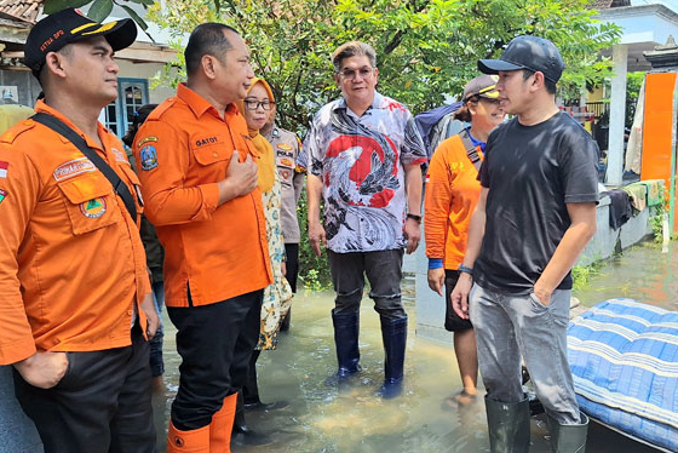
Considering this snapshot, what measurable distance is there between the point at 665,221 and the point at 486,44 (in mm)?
3928

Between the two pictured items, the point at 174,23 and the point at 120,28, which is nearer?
the point at 120,28

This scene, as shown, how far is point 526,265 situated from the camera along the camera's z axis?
8.97ft

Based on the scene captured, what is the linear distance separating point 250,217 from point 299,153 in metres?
2.03

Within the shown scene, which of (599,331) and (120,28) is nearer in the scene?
(120,28)

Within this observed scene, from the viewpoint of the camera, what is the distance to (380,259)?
3.88 metres

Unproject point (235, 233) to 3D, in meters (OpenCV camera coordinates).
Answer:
(-0.44, 0.03, 2.76)

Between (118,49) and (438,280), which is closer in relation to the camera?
(118,49)

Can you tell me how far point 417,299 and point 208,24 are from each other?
3083 mm

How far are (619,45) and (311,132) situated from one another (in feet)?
43.0

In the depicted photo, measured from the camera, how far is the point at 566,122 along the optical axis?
266 cm

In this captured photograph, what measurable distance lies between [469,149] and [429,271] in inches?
29.5

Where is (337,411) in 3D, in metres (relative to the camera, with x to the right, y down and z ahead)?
(-0.01, 1.07, 3.80)

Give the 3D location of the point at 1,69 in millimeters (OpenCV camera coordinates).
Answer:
(-4606, -2145, 8838)

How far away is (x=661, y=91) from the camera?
961 cm

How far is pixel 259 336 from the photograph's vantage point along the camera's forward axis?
3256mm

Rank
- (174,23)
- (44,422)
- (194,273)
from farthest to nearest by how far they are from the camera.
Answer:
1. (174,23)
2. (194,273)
3. (44,422)

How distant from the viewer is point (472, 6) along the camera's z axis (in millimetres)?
6466

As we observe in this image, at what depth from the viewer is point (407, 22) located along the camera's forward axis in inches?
234

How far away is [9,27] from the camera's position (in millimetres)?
7015

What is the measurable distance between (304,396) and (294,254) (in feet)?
4.56

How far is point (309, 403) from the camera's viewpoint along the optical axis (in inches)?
154

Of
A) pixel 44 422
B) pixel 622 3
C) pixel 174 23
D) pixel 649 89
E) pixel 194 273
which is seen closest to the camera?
pixel 44 422
